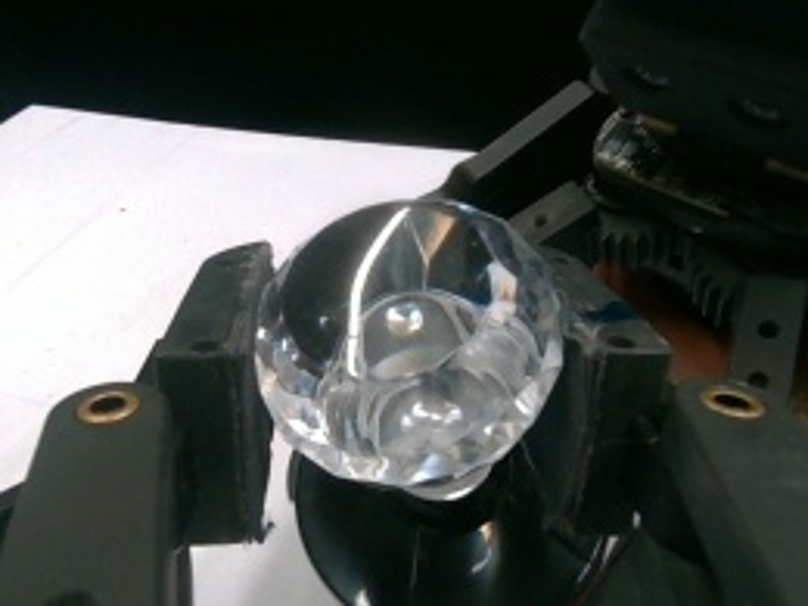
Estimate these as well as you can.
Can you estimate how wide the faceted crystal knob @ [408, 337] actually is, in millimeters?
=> 41mm
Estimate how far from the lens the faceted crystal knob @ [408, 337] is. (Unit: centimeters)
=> 8.8cm
